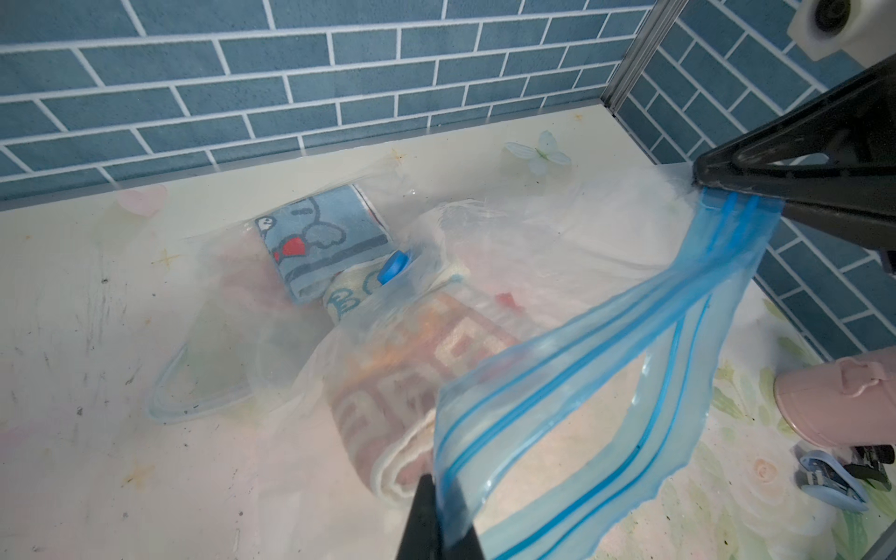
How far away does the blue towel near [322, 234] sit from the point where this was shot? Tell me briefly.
The blue towel near [322, 234] has a depth from the camera of 0.390 meters.

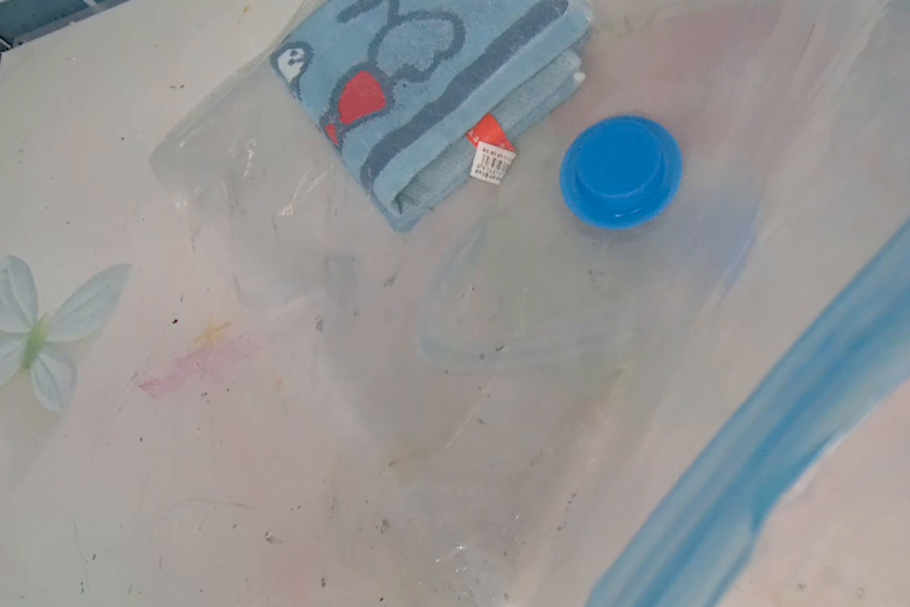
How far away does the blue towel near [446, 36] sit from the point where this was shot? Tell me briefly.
The blue towel near [446, 36] has a depth from the camera of 0.342 meters.

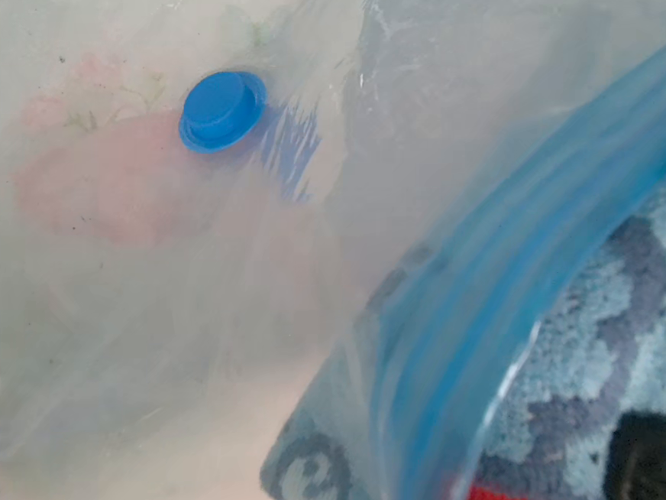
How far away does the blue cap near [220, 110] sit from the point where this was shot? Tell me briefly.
The blue cap near [220, 110] has a depth from the camera of 0.279 meters.

